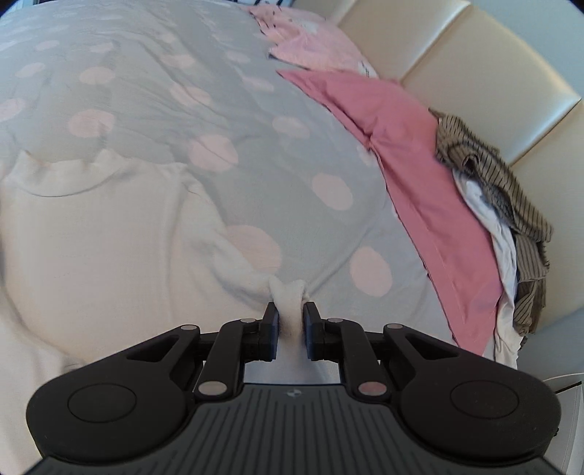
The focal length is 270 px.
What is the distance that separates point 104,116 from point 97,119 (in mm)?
11

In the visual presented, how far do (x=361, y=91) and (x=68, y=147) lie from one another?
2.007 ft

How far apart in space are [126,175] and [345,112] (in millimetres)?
487

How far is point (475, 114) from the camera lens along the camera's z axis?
625 millimetres

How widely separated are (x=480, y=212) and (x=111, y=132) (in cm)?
60.6

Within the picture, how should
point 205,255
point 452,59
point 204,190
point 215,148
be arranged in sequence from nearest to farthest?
point 205,255 → point 204,190 → point 215,148 → point 452,59

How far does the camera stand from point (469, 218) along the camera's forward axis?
1.410 feet

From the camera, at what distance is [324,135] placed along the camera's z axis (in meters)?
0.490

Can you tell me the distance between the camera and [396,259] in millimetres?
393

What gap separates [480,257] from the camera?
1.350 feet

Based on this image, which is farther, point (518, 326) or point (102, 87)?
point (518, 326)

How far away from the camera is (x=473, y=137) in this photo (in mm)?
510

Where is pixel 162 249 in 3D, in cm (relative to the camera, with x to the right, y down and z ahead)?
(-12.5, 0.5, 24.0)

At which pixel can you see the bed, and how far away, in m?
(204,84), 0.417 m

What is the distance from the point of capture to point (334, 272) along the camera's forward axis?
0.323 m

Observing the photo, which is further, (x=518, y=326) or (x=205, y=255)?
(x=518, y=326)

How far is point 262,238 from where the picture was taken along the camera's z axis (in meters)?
0.300

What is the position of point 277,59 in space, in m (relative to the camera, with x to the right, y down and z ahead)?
(-0.044, -0.517, 0.635)
